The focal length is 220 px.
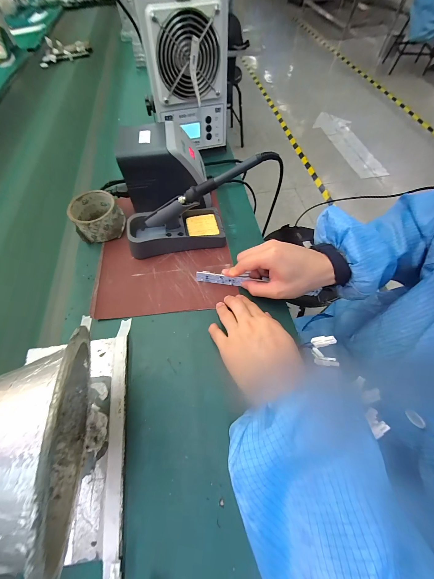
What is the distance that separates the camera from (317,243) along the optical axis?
35.9 cm

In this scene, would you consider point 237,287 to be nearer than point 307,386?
No

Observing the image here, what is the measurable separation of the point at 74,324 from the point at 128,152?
28.3 cm

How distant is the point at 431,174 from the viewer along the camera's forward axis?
1.688 m

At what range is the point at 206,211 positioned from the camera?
414 mm

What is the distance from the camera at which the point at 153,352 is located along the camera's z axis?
0.310 m

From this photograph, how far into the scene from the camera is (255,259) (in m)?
0.309

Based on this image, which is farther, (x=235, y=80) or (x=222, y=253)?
(x=235, y=80)

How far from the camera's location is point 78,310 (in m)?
0.336

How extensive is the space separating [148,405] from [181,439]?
0.055m

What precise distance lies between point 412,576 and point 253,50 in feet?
6.860

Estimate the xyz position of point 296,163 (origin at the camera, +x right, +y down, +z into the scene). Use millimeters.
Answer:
(601, -981, 1750)

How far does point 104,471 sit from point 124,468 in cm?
2.1

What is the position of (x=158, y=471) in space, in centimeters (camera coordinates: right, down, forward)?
(-6.8, 20.4, 24.9)

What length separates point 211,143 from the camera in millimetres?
521

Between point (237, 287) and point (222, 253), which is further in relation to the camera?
point (222, 253)

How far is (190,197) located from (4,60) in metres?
1.538

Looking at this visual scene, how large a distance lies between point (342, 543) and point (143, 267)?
37.3 cm

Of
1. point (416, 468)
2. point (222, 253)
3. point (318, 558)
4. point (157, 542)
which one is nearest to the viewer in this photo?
point (318, 558)

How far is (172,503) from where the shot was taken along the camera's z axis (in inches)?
9.34

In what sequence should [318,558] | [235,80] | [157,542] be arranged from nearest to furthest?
[318,558] < [157,542] < [235,80]

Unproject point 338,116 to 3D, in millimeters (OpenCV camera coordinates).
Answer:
(1144, -1663, 2175)

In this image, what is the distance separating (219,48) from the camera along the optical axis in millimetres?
399
